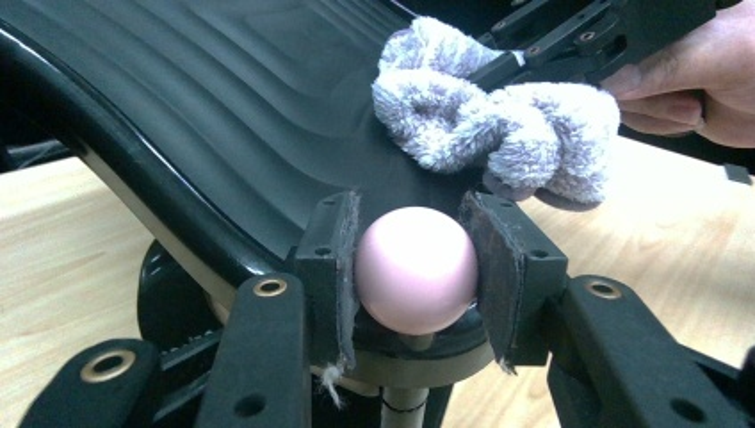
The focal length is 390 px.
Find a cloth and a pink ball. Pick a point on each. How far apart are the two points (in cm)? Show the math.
Cloth: at (542, 127), depth ≈ 15.8 cm
Pink ball: at (415, 263), depth ≈ 8.8 cm
Gap across the image ≈ 7.5 cm
Depth gap = 15.8 - 8.8 = 7.0 cm
Distance = √(gap across the image² + depth gap²) = √(7.5² + 7.0²) = 10.3 cm
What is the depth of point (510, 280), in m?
0.075
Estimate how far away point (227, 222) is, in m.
0.119
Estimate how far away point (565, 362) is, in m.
0.067
